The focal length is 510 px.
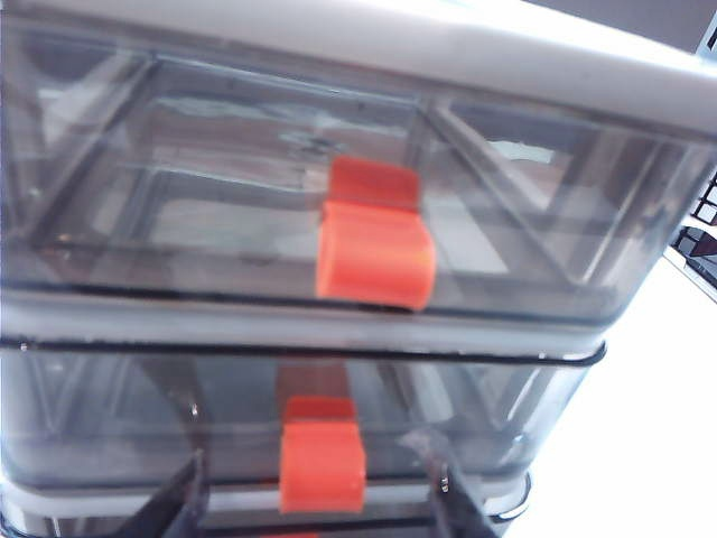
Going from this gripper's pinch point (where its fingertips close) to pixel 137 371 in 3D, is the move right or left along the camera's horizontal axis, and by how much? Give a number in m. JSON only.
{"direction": "left", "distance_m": 0.034}

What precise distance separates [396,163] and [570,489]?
0.591 ft

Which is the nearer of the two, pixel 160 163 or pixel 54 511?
pixel 160 163

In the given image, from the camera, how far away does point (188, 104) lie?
0.238 feet

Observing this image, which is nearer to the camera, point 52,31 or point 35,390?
point 52,31

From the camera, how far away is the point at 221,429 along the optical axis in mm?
109

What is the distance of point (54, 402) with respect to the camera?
97 millimetres

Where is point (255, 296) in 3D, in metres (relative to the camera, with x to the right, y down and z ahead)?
(-0.020, 0.005, 0.089)

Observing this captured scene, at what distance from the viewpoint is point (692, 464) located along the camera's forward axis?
0.233 metres

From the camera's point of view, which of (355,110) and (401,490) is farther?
(401,490)

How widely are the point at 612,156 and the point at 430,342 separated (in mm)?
48

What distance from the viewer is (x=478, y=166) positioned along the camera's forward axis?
0.287 feet

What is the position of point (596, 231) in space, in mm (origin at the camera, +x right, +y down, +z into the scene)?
(45, -8, 100)

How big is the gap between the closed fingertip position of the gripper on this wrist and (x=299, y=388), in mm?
18

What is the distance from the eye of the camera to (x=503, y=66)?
77 mm

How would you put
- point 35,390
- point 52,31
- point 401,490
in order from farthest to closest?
point 401,490, point 35,390, point 52,31

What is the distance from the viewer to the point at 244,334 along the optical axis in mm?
92

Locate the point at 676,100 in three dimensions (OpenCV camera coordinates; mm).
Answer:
(51, -28, 85)

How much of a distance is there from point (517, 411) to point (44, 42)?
0.117 m

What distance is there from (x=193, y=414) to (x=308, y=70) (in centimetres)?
7.3

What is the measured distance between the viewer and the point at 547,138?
86 mm

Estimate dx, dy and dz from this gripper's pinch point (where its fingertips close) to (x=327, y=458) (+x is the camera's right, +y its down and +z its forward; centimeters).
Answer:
(0.1, 0.0, 0.7)

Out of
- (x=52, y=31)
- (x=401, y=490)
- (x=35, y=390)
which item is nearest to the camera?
(x=52, y=31)

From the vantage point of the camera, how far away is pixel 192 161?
0.078 m

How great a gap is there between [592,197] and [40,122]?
9.1cm

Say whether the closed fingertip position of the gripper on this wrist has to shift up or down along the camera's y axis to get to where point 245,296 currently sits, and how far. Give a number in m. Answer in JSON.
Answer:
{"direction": "up", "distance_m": 0.033}
